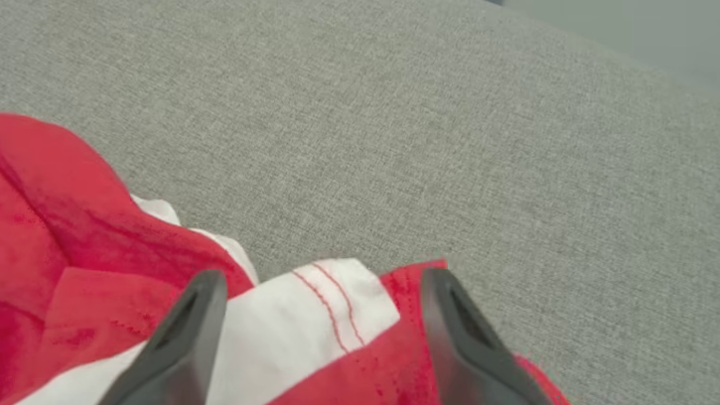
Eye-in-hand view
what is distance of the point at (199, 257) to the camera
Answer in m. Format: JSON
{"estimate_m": 0.140}
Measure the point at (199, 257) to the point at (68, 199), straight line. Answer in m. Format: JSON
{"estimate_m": 0.044}
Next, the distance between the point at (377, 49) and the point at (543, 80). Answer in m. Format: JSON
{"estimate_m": 0.088}
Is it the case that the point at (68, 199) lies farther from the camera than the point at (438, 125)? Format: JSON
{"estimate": false}
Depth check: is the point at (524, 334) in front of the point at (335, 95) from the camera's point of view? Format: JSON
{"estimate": true}
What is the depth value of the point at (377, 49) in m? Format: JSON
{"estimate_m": 0.264}
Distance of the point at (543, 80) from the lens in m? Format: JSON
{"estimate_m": 0.274}
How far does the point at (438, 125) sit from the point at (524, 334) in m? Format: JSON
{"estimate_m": 0.102}
